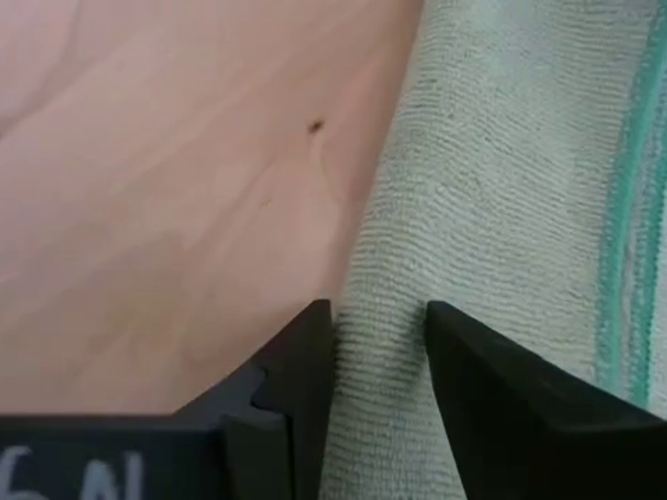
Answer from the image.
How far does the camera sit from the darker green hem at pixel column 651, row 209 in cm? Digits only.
14.7
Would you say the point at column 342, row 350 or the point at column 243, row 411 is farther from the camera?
point at column 342, row 350
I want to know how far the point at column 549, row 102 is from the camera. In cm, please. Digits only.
14.6
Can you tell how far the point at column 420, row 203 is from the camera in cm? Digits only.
12.2
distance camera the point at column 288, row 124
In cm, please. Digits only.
12.5
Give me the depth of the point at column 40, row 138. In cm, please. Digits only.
10.4
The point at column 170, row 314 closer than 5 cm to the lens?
no
